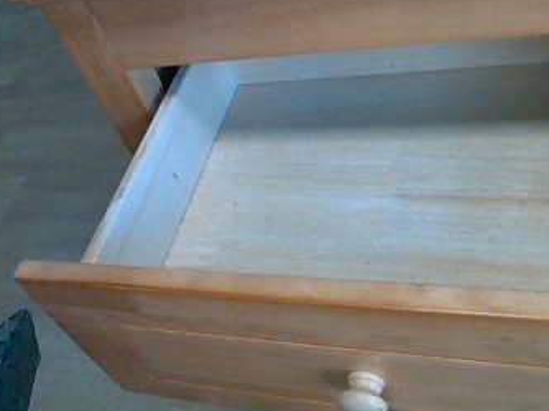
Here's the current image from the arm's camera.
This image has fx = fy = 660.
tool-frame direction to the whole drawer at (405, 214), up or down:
down
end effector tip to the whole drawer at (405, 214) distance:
363 mm
